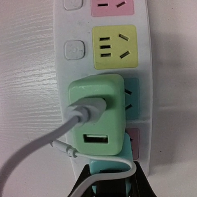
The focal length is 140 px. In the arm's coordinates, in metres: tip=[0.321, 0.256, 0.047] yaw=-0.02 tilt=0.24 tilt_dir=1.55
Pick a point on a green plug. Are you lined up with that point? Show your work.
Green plug: at (115, 127)
Where the gripper would land: (110, 134)
Error right in the image: about 0.003 m
Error up in the image: about 0.044 m
Image right, in the arm's axes = (cos(yaw), sin(yaw)) = (cos(-0.02), sin(-0.02)) = (1.000, -0.020)
Image up, in the arm's axes = (-sin(yaw), cos(yaw)) = (0.020, 1.000)
Move = error right * image right + error up * image up = 0.003 * (1.000, -0.020) + 0.044 * (0.020, 1.000) = (0.004, 0.044) m
Goal = tip + move = (0.321, 0.256) + (0.004, 0.044) = (0.325, 0.300) m
Distance to move = sqrt(0.004^2 + 0.044^2) = 0.044 m
Lined up (within 0.02 m)? 0.044 >= 0.02, so no
